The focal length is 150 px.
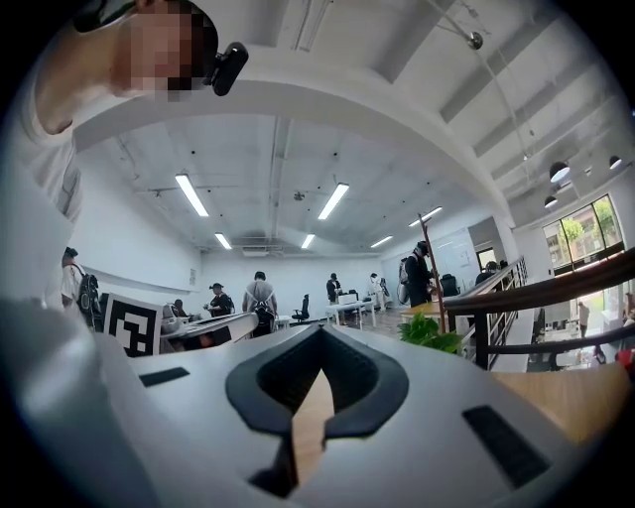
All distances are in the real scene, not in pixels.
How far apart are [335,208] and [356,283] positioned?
3579mm

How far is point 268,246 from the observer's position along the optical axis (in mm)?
5640

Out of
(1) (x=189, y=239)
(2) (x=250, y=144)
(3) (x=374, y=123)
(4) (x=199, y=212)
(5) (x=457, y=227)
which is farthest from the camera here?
(1) (x=189, y=239)

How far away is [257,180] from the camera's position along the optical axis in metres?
2.87

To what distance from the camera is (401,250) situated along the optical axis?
5.98 m

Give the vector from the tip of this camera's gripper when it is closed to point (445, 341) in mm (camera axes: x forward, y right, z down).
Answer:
(273, 433, 248)

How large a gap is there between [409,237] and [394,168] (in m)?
3.46

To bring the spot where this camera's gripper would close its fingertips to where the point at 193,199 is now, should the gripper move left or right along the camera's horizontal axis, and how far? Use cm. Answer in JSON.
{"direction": "left", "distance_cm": 228.8}

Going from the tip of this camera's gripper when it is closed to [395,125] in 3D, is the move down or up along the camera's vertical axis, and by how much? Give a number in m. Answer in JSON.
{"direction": "up", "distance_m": 0.959}

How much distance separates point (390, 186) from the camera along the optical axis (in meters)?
3.73

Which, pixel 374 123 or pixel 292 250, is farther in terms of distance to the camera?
pixel 292 250

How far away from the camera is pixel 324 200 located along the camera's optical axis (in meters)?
4.14

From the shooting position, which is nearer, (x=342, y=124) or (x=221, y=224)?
(x=342, y=124)

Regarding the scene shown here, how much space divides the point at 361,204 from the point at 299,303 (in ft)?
14.26

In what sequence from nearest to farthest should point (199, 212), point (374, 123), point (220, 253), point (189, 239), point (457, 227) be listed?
point (374, 123)
point (199, 212)
point (457, 227)
point (189, 239)
point (220, 253)

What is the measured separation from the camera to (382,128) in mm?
836

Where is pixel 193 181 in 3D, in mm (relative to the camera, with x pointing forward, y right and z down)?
(2439, -2679, -1534)

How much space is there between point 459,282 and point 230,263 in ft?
27.10

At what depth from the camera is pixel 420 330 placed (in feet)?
1.40

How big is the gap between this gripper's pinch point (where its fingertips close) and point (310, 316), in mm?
6258

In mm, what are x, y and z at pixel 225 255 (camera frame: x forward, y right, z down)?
(5515, -3856, 78)

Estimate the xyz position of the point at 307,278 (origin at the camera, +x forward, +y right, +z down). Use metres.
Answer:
(6.138, -0.565, 1.024)

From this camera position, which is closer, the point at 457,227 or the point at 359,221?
the point at 457,227

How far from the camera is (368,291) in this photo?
6.66 m

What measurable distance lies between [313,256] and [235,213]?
137.55 inches

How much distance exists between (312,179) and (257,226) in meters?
2.54

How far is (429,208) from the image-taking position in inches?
192.82
